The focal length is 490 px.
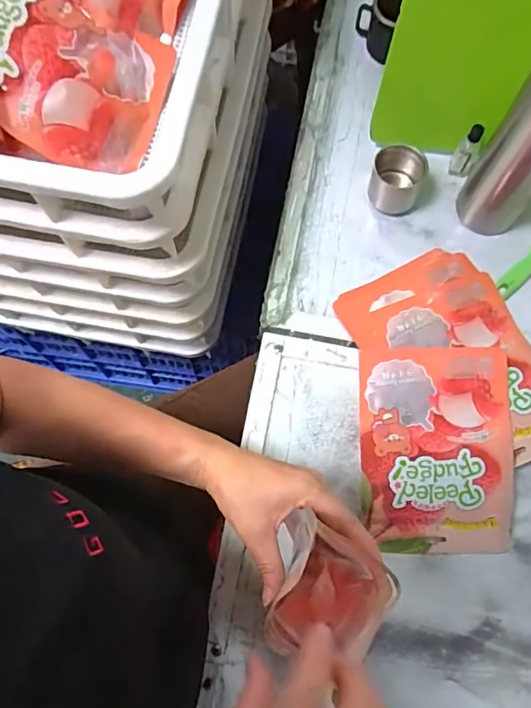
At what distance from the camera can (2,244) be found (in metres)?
0.54

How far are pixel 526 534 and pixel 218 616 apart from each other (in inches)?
13.13

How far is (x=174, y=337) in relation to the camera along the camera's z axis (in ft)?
2.35

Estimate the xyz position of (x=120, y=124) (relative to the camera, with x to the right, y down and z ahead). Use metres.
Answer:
(-0.127, -0.194, 0.465)

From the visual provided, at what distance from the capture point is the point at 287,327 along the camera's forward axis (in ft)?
1.91

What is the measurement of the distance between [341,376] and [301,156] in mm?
294

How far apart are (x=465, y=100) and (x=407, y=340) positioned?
27.6 centimetres

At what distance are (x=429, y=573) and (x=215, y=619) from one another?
226 mm

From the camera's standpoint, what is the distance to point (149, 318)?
25.87 inches

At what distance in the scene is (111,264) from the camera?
53.2 cm

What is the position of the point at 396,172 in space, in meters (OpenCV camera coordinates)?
(0.161, -0.213, 0.638)

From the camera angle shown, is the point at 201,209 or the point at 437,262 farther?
the point at 437,262

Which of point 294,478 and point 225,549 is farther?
point 225,549

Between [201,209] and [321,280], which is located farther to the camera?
[321,280]

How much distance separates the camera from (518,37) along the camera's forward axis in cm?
53.6

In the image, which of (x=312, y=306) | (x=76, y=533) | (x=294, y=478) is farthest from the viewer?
(x=312, y=306)

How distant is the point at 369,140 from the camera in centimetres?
66.5

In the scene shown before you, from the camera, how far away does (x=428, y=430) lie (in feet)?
1.68

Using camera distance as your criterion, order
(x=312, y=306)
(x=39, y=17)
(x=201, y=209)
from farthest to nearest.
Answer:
(x=312, y=306) → (x=201, y=209) → (x=39, y=17)

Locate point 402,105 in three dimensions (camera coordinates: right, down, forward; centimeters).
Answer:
(15.9, -27.9, 61.9)

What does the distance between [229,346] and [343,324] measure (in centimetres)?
41.3

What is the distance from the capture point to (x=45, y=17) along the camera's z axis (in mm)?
444

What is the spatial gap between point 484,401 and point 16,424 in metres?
0.45
